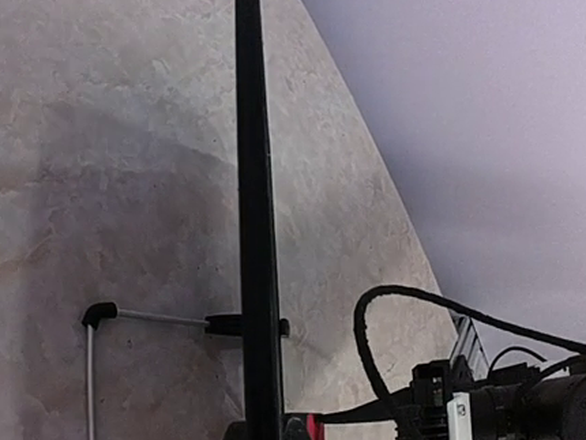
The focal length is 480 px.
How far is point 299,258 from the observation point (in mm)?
491

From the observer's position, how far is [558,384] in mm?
272

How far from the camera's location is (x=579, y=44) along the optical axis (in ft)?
1.981

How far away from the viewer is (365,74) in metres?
0.797

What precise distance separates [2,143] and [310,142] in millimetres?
385

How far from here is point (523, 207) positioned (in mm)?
721

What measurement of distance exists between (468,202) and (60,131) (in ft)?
2.125

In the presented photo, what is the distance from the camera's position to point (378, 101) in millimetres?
800

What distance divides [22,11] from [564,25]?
0.703m

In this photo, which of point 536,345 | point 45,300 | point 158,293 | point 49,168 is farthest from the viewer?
point 536,345

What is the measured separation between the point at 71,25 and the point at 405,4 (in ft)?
1.850

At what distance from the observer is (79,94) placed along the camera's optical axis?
1.101ft

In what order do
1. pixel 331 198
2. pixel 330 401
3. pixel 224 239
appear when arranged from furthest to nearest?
1. pixel 331 198
2. pixel 330 401
3. pixel 224 239

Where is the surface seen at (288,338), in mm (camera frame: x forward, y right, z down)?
(435, -4, 109)

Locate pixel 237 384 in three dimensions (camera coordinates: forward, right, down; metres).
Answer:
(0.368, -0.043, 0.132)

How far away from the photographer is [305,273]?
19.38 inches

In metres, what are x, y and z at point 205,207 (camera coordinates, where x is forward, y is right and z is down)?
(0.407, -0.075, -0.010)

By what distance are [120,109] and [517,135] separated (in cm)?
59.6

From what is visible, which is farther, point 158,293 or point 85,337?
point 158,293

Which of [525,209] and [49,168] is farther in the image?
[525,209]

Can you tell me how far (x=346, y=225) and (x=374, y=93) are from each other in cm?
31.3

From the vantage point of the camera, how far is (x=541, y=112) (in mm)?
666

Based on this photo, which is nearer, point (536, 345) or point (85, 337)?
point (85, 337)
